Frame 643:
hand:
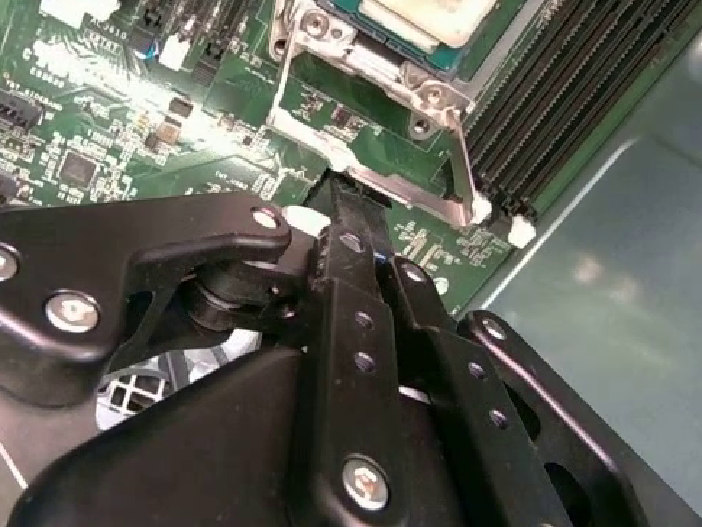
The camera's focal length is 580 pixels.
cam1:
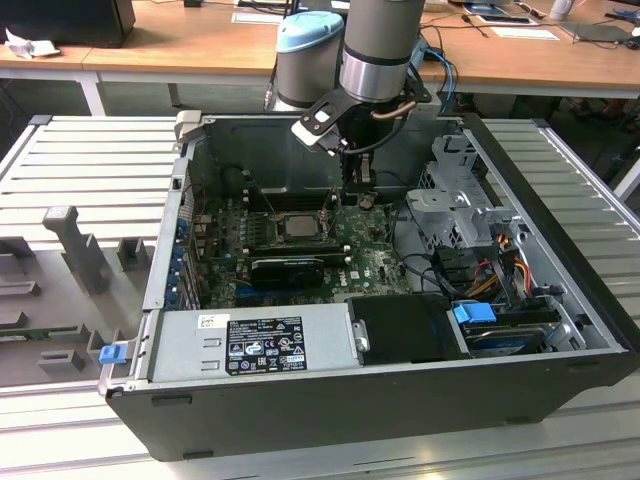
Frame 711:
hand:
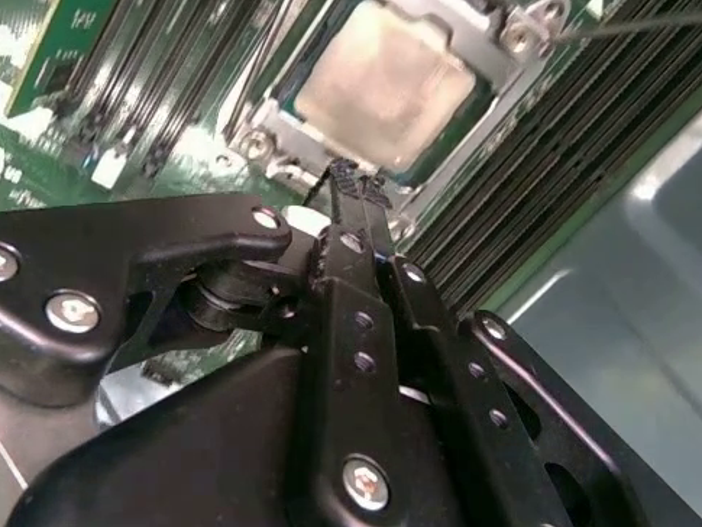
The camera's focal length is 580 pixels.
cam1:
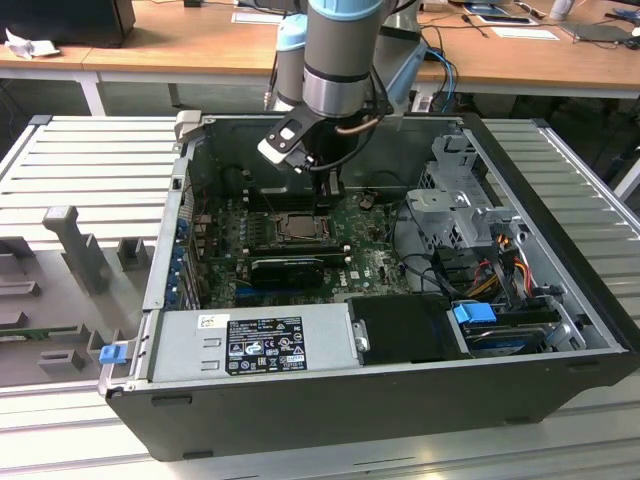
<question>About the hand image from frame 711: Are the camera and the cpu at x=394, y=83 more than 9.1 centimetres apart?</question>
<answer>yep</answer>
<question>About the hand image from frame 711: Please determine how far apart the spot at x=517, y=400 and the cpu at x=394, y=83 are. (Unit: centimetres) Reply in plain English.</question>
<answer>Straight-line distance, the spot at x=517, y=400 to the cpu at x=394, y=83: 9.9 centimetres.</answer>
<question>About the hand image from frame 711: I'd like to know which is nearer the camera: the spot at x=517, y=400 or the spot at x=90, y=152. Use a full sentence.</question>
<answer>Of the spot at x=517, y=400 and the spot at x=90, y=152, the lower depth value goes to the spot at x=517, y=400.</answer>
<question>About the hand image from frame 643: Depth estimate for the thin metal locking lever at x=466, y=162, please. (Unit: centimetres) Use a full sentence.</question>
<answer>From where the picture was taken, the thin metal locking lever at x=466, y=162 is about 20.3 centimetres away.</answer>
